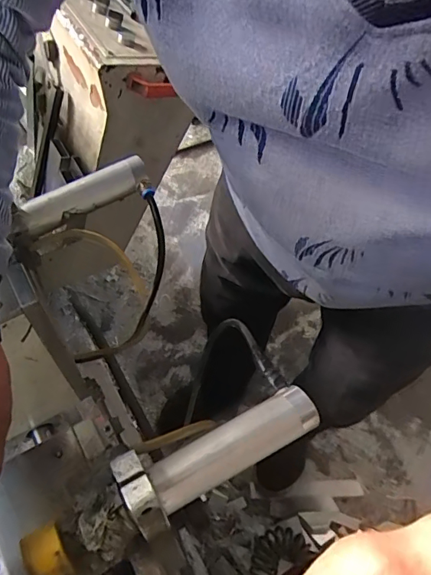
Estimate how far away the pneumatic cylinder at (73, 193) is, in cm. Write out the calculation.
Edges: (13, 228), (144, 168)
Physical size ≈ 15.0 cm
Apparent size = sqrt((144 - 13)^2 + (228 - 168)^2) = 144 px
Focal length ≈ 460 px
Distance from the camera = focal length * physical size / apparent size = 460 * 15.0 / 144 = 47.9 cm
